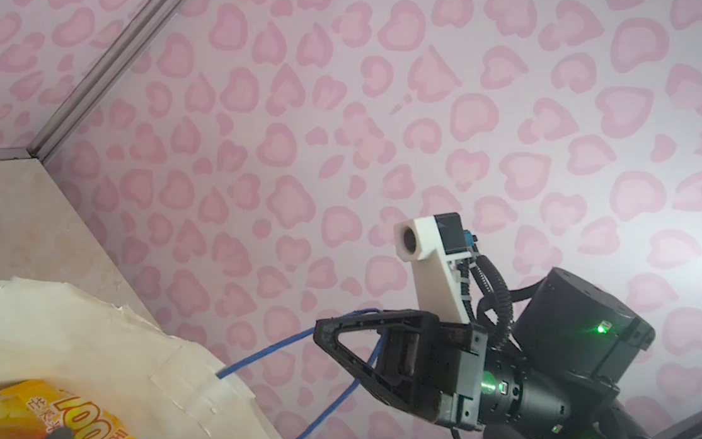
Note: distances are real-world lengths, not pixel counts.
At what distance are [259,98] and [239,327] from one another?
1.305 feet

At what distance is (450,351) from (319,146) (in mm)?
470

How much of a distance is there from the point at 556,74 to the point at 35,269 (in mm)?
818

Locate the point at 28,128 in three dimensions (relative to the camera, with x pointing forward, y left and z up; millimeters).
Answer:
(658, 572, 151)

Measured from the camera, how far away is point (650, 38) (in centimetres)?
67.9

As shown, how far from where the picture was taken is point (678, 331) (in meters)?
0.747

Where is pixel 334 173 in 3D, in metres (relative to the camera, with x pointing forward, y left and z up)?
(0.725, 0.034, 0.074)

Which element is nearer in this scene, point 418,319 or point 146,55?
point 418,319

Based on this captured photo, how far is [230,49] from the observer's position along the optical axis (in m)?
0.690

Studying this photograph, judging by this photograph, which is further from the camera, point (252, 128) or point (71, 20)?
point (252, 128)

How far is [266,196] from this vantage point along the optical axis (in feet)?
2.418

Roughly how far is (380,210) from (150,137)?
433 millimetres

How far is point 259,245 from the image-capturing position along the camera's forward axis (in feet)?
2.471

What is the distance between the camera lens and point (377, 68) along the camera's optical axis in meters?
0.692

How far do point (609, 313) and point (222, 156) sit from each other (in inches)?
23.22

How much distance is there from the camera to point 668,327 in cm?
74.6

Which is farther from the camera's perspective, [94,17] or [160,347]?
[94,17]

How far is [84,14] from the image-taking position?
0.559 m

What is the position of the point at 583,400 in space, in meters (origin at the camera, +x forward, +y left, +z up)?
(0.363, -0.171, -0.128)

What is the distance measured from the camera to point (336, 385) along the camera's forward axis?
79.4 cm

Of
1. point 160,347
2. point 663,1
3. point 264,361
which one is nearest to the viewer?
point 160,347

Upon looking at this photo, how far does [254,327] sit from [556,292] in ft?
1.851

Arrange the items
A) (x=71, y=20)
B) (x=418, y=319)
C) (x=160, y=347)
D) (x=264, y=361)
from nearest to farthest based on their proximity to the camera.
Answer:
(x=160, y=347)
(x=418, y=319)
(x=71, y=20)
(x=264, y=361)
